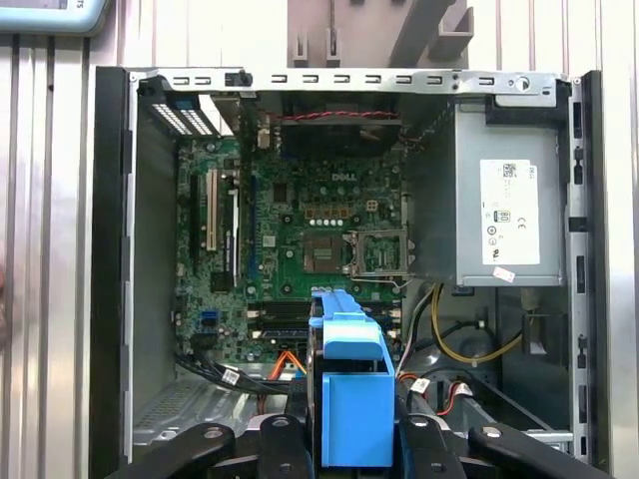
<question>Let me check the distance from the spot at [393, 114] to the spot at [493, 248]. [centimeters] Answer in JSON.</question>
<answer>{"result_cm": 12.4}</answer>
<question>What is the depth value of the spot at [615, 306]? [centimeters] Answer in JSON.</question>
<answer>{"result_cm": 45.0}</answer>
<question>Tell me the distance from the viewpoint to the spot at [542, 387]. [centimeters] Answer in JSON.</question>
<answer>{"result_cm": 32.3}</answer>
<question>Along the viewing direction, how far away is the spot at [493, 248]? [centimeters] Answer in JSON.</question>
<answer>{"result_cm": 29.0}</answer>
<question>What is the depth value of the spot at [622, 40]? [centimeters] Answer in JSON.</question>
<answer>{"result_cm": 46.1}</answer>
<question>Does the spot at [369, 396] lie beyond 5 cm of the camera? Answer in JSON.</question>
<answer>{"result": true}</answer>
